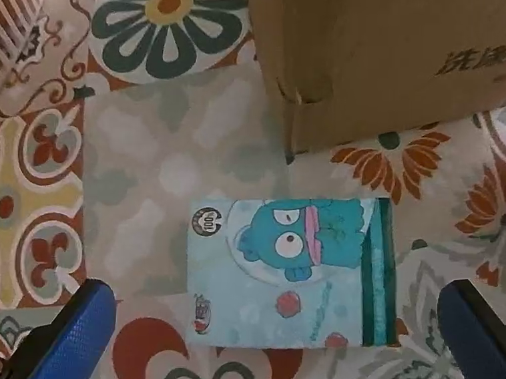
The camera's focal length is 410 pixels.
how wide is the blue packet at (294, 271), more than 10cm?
no
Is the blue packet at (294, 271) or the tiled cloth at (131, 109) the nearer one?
It's the blue packet.
